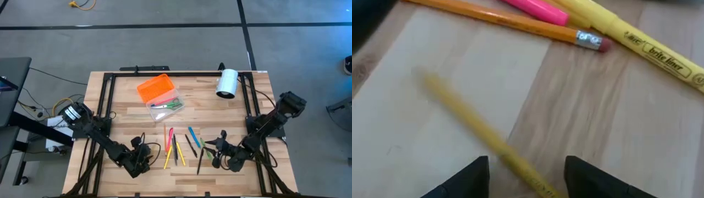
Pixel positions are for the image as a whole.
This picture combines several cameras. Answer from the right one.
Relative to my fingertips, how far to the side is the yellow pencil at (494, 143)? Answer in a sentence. Laterally, the yellow pencil at (494, 143) lies away from the gripper tips by 2 centimeters to the left.
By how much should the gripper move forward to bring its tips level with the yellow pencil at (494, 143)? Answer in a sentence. Depth-wise, along the approach, the yellow pencil at (494, 143) lies in front of the fingers by 1 centimeter.
